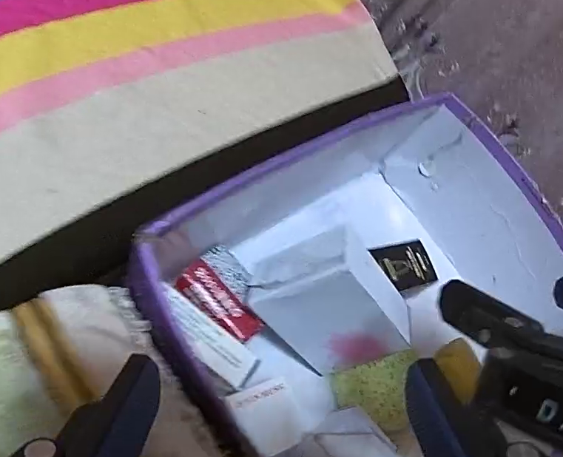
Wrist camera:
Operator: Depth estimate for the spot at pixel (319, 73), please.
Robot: 0.304 m
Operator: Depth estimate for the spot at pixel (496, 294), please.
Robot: 0.406 m
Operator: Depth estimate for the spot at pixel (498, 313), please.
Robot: 0.148 m
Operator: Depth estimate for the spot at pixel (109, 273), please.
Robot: 0.181 m
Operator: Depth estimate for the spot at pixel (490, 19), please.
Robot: 0.802 m
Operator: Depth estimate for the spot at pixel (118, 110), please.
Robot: 0.213 m
